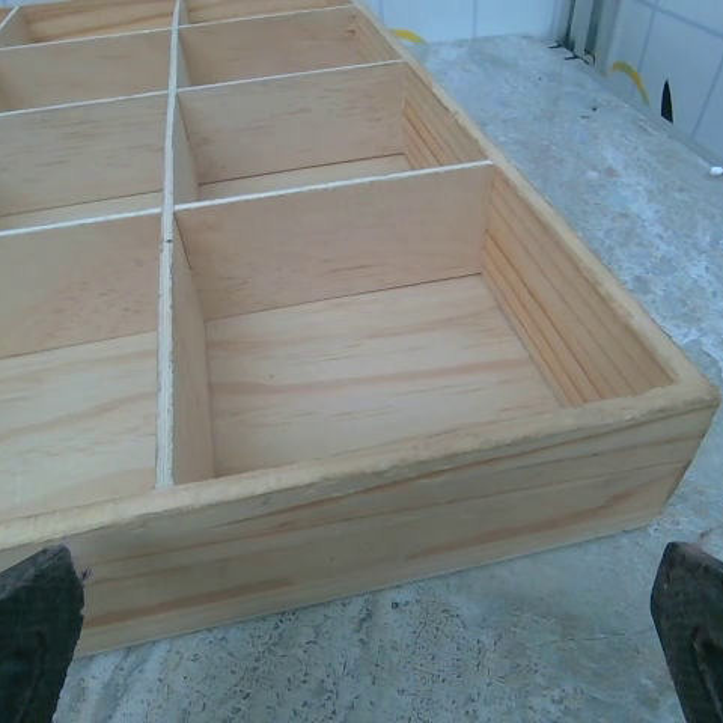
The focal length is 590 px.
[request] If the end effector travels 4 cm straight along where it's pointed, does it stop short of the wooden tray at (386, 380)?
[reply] yes
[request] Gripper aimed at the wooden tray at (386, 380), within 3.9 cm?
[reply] yes
